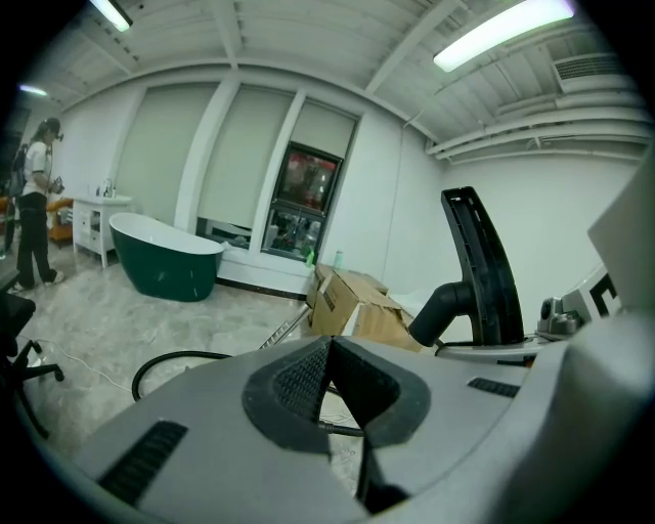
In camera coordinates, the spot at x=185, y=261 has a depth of three feet.
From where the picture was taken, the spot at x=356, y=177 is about six feet away.
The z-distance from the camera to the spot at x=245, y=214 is five feet.
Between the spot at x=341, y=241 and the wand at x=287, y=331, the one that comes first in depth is the wand at x=287, y=331.
